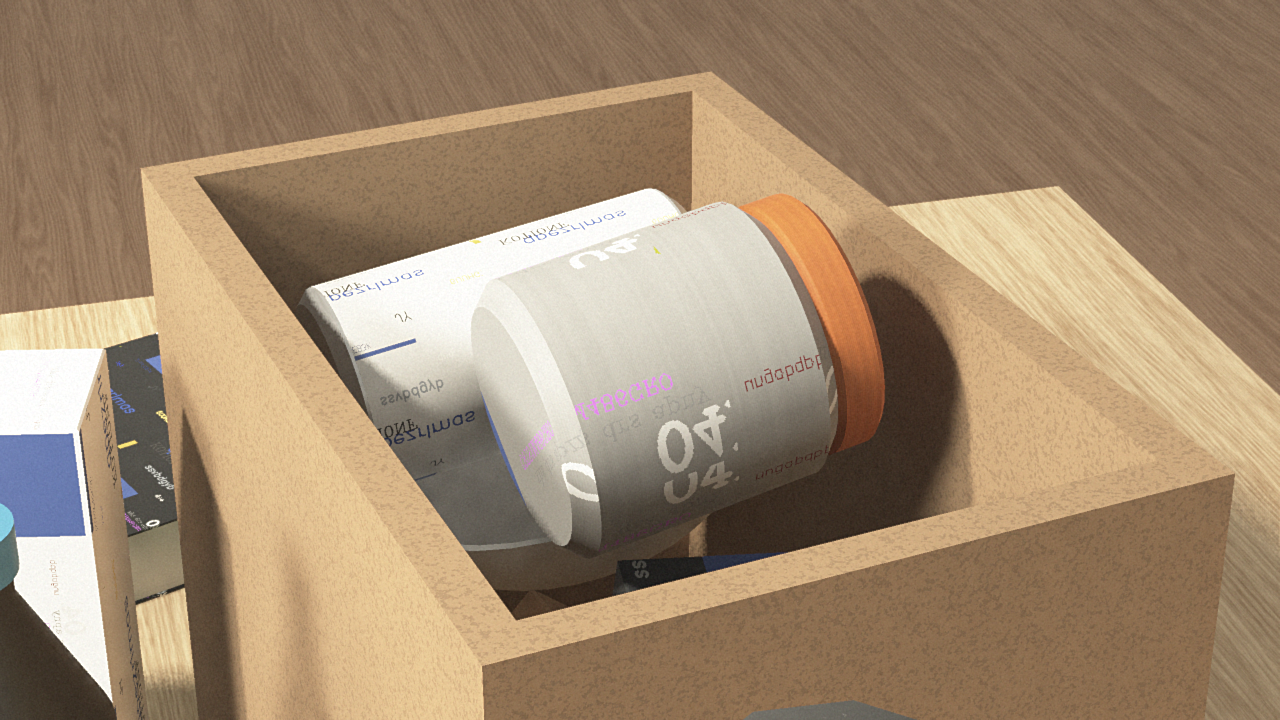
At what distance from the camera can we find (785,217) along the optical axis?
0.70 meters

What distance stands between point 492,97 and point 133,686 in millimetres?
2339

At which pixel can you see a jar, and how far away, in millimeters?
(676, 369), 666 millimeters

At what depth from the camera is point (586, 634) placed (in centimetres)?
55.8

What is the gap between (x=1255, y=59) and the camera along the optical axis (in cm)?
322.3

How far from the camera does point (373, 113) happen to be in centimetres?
307.0

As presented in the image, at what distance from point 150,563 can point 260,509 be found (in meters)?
0.25

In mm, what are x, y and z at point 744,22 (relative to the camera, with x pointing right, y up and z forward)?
(140, 453, 3350)

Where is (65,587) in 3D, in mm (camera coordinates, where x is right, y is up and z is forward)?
(-175, -69, 758)

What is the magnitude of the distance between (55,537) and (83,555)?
10mm

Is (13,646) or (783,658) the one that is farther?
(13,646)

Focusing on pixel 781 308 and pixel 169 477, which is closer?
pixel 781 308

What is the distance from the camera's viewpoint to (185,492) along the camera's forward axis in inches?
32.55

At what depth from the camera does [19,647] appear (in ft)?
2.06

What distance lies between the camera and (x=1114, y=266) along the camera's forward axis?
1229 millimetres

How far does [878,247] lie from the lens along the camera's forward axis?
2.436 ft

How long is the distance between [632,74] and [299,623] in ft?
8.26

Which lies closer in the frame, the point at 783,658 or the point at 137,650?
the point at 783,658
